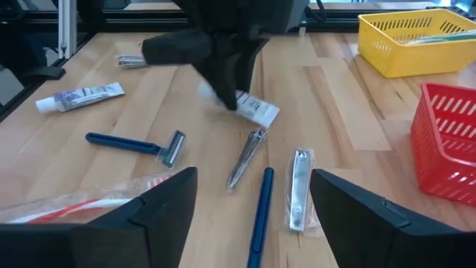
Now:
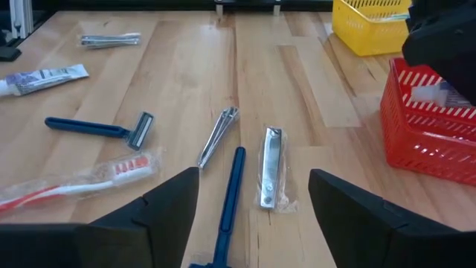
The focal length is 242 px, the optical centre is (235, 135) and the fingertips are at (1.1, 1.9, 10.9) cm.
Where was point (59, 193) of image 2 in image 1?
[99, 205]
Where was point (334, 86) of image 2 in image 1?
[361, 108]
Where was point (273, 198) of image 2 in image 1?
[302, 221]
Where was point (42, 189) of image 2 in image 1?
[84, 201]
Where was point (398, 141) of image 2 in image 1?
[432, 166]
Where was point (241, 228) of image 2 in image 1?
[271, 250]
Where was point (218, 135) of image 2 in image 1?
[247, 155]
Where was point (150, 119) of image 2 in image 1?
[182, 137]
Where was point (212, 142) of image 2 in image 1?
[241, 162]
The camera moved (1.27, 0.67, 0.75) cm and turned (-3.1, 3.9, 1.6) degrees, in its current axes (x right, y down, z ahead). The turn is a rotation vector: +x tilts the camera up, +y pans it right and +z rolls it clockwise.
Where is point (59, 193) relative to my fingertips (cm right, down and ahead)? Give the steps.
Same point in image 1: (99, 205)
Lens distortion: small
Corrected for the turn = (99, 205) rotated by (3.1, -3.9, -1.6) degrees = (81, 198)
Shift in x = 81 - 59 = 22 px
Pixels from centre = 81 - 235 = -154 px
Depth = (focal length * move right - pixels from centre * move ahead) / shift = (242 * 1.27 - (-154) * 0.75) / 22 = (307.34 - (-115.5)) / 22 = 422.84 / 22 = 19.2 cm
Right of the camera ≈ -14.1 cm
Down from the camera ≈ 4.7 cm
From the fingertips = (right, down, depth) - fingertips = (-14.1, 4.7, 19.2) - (1.1, 1.9, 10.9) = (-15.2, 2.8, 8.3) cm
Is that point where the fingertips would close? no
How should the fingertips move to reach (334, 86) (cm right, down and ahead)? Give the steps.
Same point in image 1: (361, 108)
Lens distortion: small
Corrected for the turn = (361, 108) rotated by (3.1, -3.9, -1.6) degrees = (341, 93)
Shift in x = 341 - 334 = 7 px, too small to triangulate
Estimated depth ≈ 30.7 cm
Right of the camera = (x - centre x) * depth / focal length = (334 - 235) * 30.7 / 242 = 12.6 cm
Down from the camera = (y - centre y) * depth / focal length = (86 - 135) * 30.7 / 242 = -6.2 cm
From the fingertips = (right, down, depth) - fingertips = (12.6, -6.2, 30.7) - (1.1, 1.9, 10.9) = (11.5, -8.1, 19.8) cm
Is that point where the fingertips would close? no
